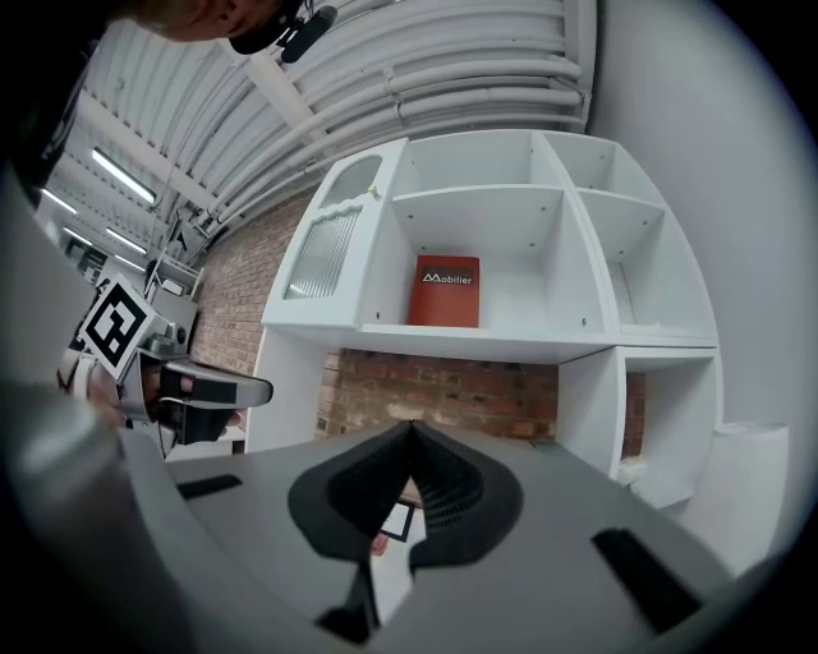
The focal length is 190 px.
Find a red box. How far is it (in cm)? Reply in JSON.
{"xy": [446, 290], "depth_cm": 48.4}
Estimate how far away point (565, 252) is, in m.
0.33
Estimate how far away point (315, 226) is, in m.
0.47
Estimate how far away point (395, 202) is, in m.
0.41
